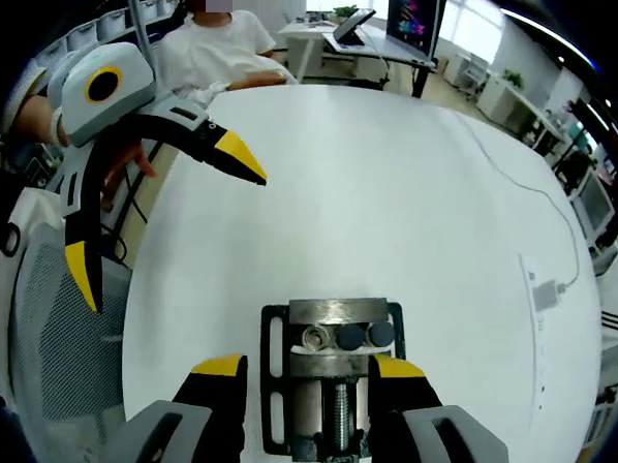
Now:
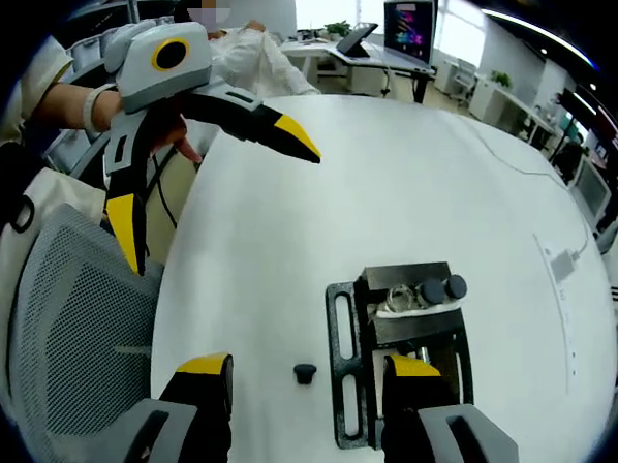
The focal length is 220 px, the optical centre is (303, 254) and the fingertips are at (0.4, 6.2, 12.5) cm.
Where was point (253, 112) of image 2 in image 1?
[195, 131]
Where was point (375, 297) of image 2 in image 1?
[297, 329]
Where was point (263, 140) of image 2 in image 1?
[208, 159]
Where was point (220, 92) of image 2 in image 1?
[165, 109]
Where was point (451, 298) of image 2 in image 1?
[372, 344]
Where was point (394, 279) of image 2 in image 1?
[315, 316]
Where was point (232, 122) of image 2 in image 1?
[178, 140]
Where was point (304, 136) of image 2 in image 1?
[248, 156]
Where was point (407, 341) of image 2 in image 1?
[321, 377]
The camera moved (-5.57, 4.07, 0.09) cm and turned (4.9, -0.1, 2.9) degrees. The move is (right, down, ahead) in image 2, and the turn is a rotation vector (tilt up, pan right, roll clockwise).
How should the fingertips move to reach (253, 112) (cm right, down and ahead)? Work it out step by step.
Same point in image 1: (195, 131)
Lens distortion: too large to triangulate
Estimated depth ≈ 14.4 cm
Right of the camera ≈ -3.9 cm
Down from the camera ≈ -11.3 cm
From the fingertips = (right, down, depth) − fingertips = (-3.9, -11.3, 14.4) − (0.4, 6.2, 12.5) = (-4.3, -17.5, 1.9) cm
Would the fingertips close on that exact spot? no
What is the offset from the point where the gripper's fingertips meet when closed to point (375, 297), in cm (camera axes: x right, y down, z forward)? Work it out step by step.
Same point in image 1: (297, 329)
Lens distortion: small
Corrected for the turn = (297, 329) rotated by (-4.9, 0.1, -2.9) degrees = (302, 351)
Shift in x = 302 − 375 = -73 px
Pixels from centre = 302 − 303 = -1 px
Depth = (focal length × move right − pixels from centre × move ahead) / shift = (220 × (-5.57) − (-1) × 0.09) / (-73) = (-1225.4 − (-0.09)) / (-73) = -1225.31 / (-73) = 16.8 cm
Right of the camera ≈ 5.8 cm
Down from the camera ≈ 3.4 cm
From the fingertips = (right, down, depth) − fingertips = (5.8, 3.4, 16.8) − (0.4, 6.2, 12.5) = (5.4, -2.8, 4.3) cm
Would the fingertips close on that exact spot? no
